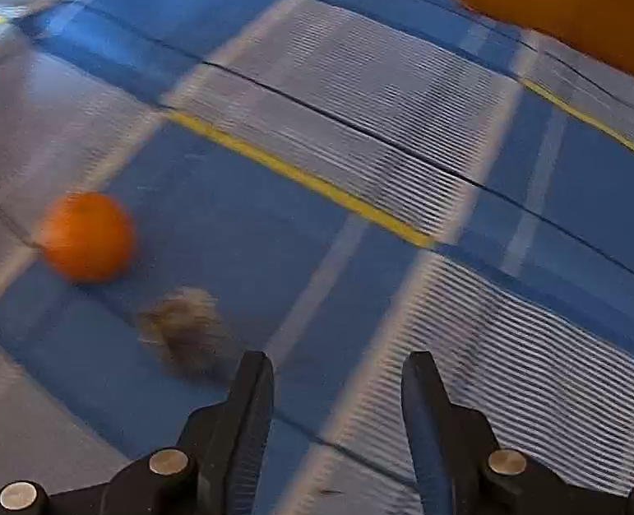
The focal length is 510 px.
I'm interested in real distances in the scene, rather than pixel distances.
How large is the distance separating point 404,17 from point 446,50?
1.77 inches

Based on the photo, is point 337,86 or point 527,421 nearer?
point 527,421

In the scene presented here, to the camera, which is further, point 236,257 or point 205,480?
point 236,257

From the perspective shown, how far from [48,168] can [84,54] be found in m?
0.098

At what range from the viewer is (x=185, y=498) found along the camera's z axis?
7.4 centimetres

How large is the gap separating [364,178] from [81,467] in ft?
0.647

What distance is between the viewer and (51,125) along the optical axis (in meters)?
0.268

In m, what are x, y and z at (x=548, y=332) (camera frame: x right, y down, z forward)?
(0.112, 0.038, 0.226)

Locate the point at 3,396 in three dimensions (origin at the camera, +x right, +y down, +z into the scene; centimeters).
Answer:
(-14.0, 6.4, 18.9)

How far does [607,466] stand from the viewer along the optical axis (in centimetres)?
19.3

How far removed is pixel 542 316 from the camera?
9.06 inches

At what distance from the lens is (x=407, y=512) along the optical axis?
183mm

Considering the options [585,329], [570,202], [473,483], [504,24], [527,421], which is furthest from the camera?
[504,24]

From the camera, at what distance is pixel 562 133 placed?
0.965 feet

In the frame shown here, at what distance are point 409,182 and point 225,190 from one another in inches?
3.81

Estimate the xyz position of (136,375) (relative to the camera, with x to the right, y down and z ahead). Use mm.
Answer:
(-77, 51, 204)

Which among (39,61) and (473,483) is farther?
(39,61)

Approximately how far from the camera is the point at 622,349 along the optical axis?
223 mm

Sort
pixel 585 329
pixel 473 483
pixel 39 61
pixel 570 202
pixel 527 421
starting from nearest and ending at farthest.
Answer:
pixel 473 483 < pixel 527 421 < pixel 585 329 < pixel 570 202 < pixel 39 61

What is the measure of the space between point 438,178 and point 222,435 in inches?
8.38

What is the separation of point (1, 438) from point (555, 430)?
9.66 inches

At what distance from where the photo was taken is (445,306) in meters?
0.231

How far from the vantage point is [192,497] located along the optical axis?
0.075m
